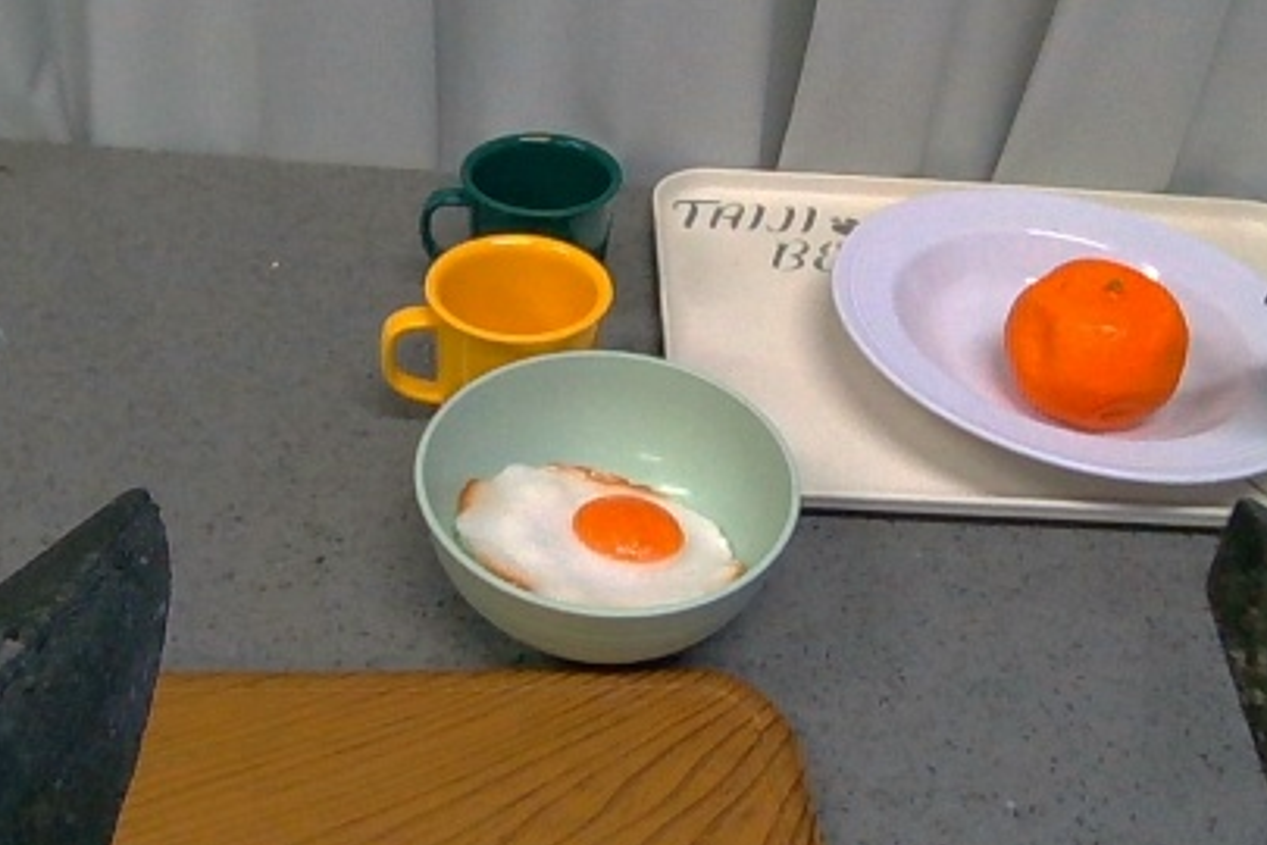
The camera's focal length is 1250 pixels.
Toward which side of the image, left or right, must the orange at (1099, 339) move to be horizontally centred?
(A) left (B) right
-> A
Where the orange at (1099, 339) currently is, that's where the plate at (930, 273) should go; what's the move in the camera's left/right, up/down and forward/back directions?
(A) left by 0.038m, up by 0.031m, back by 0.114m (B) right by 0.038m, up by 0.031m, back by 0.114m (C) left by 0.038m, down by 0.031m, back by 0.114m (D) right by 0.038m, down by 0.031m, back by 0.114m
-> D
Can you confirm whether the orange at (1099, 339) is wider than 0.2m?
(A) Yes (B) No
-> B
